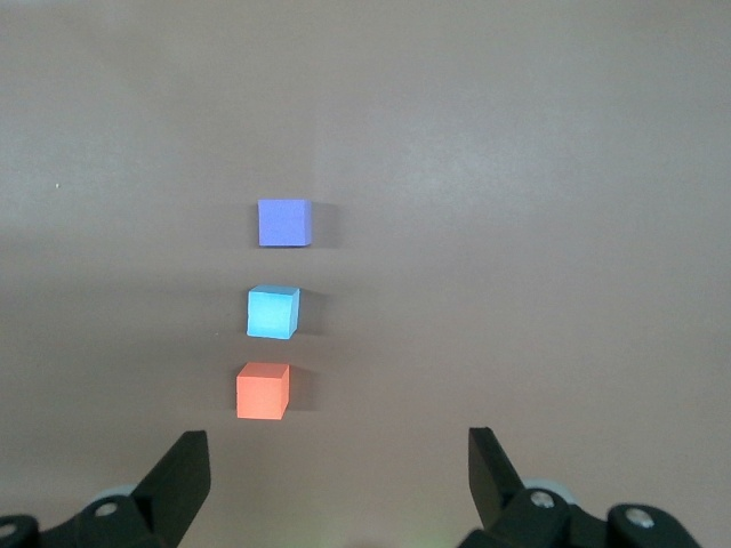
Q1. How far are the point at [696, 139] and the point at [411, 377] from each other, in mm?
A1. 513 millimetres

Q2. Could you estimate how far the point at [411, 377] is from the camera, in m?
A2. 0.66 metres

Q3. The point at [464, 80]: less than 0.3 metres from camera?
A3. no

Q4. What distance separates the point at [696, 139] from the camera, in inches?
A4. 23 inches

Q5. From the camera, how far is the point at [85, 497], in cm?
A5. 70 centimetres

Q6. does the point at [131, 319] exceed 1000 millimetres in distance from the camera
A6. no

